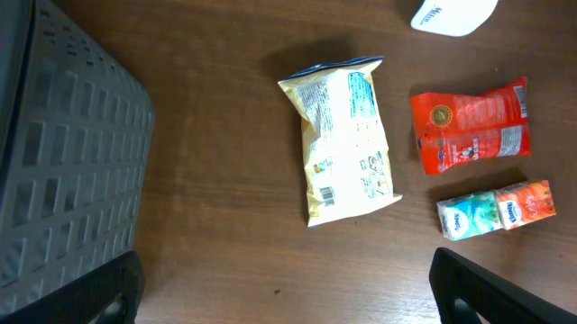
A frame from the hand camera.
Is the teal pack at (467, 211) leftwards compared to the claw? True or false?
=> False
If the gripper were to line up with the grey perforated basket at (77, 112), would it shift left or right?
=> Left
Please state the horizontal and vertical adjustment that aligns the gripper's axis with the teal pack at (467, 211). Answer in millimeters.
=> Right: 242 mm and down: 163 mm
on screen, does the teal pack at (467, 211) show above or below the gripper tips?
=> Above
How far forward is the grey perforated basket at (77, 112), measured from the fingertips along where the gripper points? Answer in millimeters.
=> 136 mm
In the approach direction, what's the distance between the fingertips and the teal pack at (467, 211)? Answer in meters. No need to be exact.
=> 0.26 m
